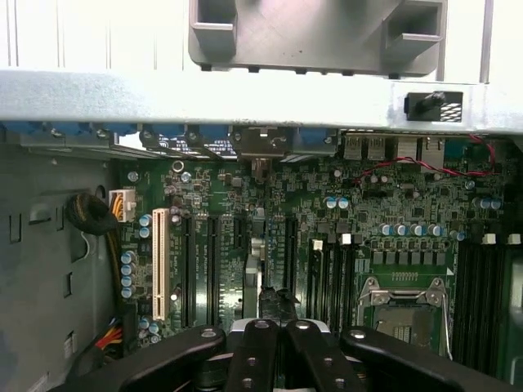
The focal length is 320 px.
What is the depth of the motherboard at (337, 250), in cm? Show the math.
Real size: about 27.5 cm
Endpoints: (123, 244), (459, 254)
Size in the image = sqrt((459 - 123)^2 + (254 - 244)^2) = 336 px
Depth = focal length * real size / size in the image = 320 * 27.5 / 336 = 26.2 cm
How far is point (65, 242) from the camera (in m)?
0.195
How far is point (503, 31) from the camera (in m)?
0.274
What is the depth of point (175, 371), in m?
0.087
